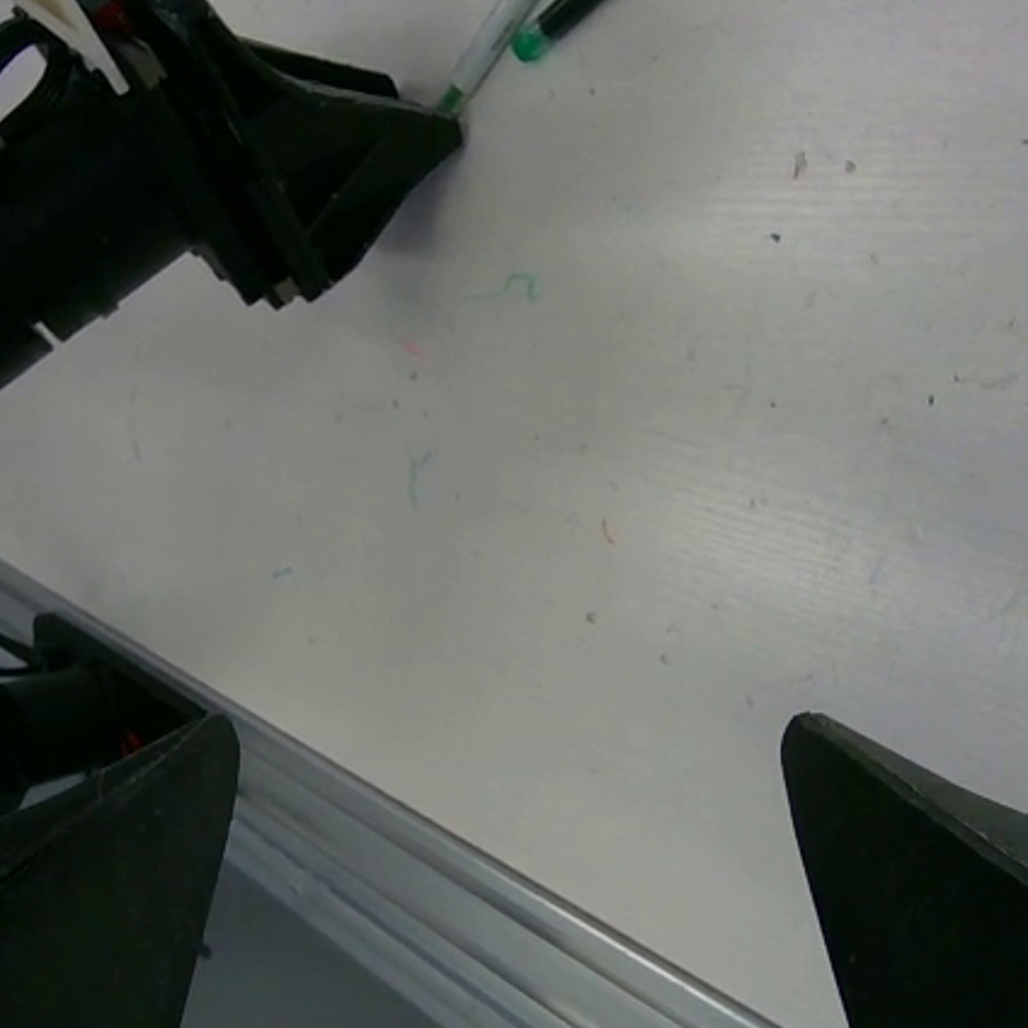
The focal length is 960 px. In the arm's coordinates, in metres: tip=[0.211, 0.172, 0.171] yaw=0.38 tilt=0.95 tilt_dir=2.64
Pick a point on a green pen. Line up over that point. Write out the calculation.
Green pen: pixel (517, 1)
Going straight down, the gripper lands at: (896, 540)
Offset right in the picture ~ -0.140 m
Offset up in the picture ~ 0.170 m
Picture right, in the arm's axes = (cos(yaw), sin(yaw)) = (cos(0.38), sin(0.38)) = (0.929, 0.371)
Picture up, in the arm's axes = (-sin(yaw), cos(yaw)) = (-0.371, 0.929)
Move = offset right * picture right + offset up * picture up = -0.140 * (0.929, 0.371) + 0.170 * (-0.371, 0.929) = (-0.193, 0.106) m
New position = tip + move = (0.211, 0.172) + (-0.193, 0.106) = (0.018, 0.278) m
Distance to move = sqrt((-0.193)**2 + 0.106**2) = 0.220 m
Lined up before moving (within 0.02 m)? 0.220 >= 0.02, so no
